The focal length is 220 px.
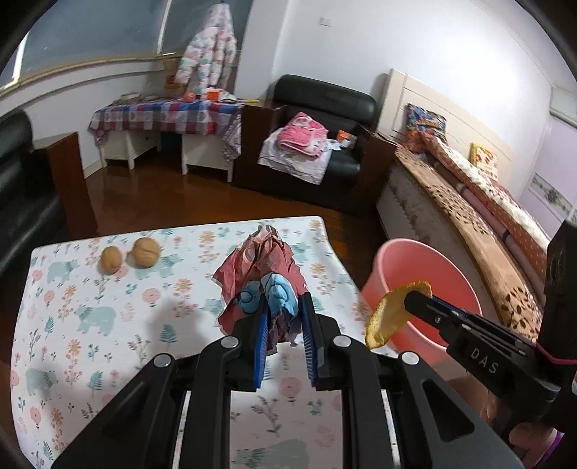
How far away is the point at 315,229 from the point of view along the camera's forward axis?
364mm

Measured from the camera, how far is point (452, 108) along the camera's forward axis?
122.9cm

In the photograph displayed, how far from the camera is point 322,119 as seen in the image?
1405 millimetres

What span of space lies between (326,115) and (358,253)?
1.043 meters

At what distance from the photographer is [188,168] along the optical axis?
1.495m

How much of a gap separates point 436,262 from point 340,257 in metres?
0.737

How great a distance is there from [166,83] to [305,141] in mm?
1214

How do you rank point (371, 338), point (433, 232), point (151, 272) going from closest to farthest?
point (371, 338), point (151, 272), point (433, 232)

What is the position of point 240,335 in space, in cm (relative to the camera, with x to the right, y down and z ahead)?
(-1.8, 3.6, 8.3)

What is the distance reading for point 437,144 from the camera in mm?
1069

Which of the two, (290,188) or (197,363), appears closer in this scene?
(197,363)

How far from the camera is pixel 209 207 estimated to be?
1.211 meters

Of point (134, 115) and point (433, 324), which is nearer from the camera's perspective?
point (433, 324)

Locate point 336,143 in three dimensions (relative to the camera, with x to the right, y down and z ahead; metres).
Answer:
(0.313, -0.635, 1.271)

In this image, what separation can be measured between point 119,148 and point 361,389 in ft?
6.544

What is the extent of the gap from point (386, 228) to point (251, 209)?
77.5 cm

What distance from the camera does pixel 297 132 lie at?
1.156m

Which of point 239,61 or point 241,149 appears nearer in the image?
point 241,149

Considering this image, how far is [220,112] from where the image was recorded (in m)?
1.100

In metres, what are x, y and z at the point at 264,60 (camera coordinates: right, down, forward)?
(-0.174, -1.463, 1.308)

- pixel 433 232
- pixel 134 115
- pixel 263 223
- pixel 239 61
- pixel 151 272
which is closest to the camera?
pixel 151 272

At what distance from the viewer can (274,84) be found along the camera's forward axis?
1.476 meters

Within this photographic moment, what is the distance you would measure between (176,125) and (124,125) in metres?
0.494
